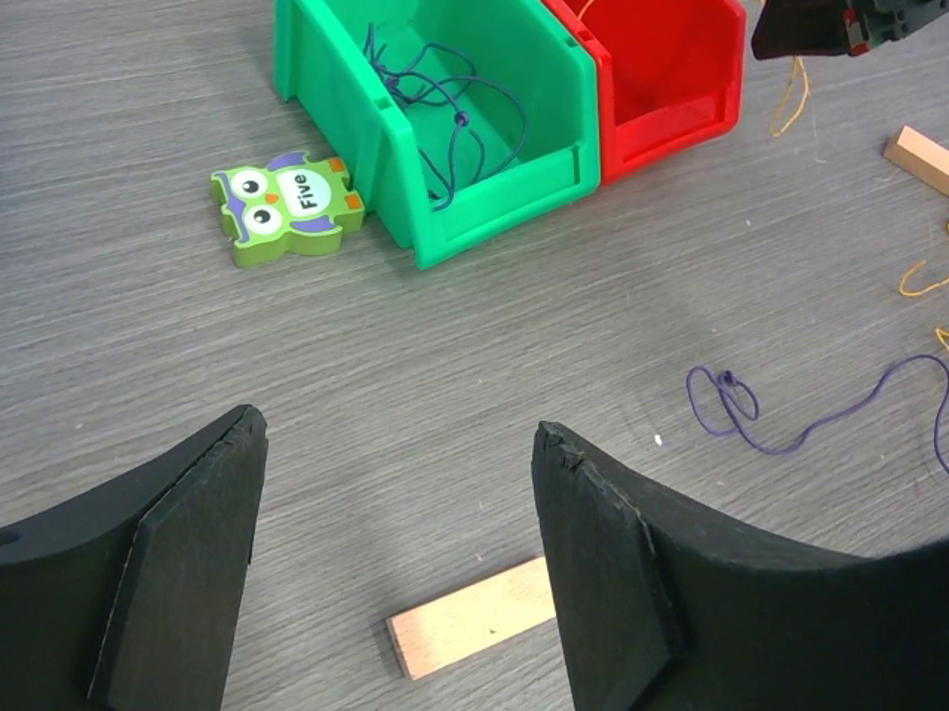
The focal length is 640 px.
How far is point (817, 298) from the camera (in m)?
0.39
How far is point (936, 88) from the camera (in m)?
0.51
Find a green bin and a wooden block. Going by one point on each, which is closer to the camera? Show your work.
Green bin: at (479, 222), depth ≈ 31.9 cm
Wooden block: at (472, 619), depth ≈ 25.8 cm
Comparison: 25.8 < 31.9
Closer to the camera: wooden block
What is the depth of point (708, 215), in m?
0.40
